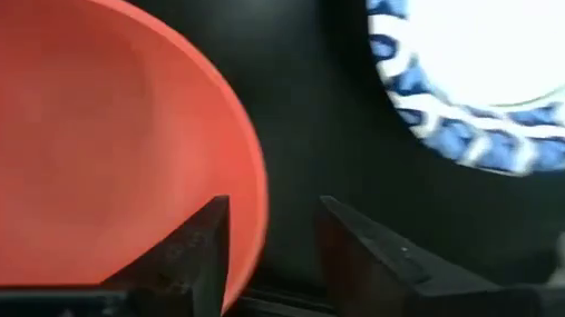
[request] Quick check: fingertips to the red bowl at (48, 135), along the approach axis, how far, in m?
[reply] 0.077 meters
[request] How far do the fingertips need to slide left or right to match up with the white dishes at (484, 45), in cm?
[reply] Right: 12.5 centimeters
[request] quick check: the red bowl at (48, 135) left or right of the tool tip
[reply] Left
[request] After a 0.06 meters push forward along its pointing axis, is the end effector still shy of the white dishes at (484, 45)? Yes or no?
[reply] Yes
